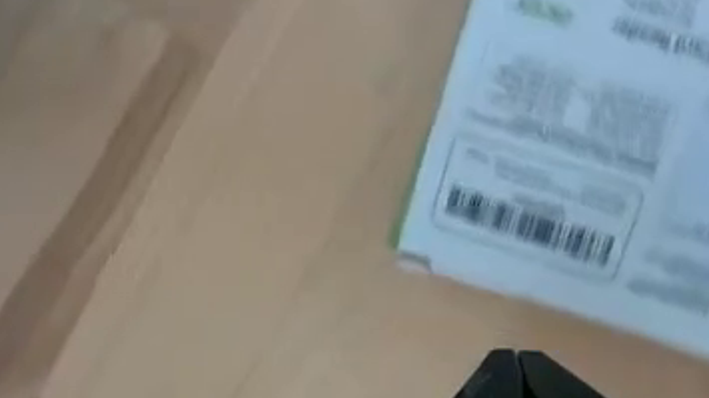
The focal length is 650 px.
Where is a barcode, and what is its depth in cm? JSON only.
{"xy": [496, 215], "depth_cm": 13.4}
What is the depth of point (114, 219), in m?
0.161
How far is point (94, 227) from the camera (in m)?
0.162
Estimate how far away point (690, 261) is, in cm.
13.0
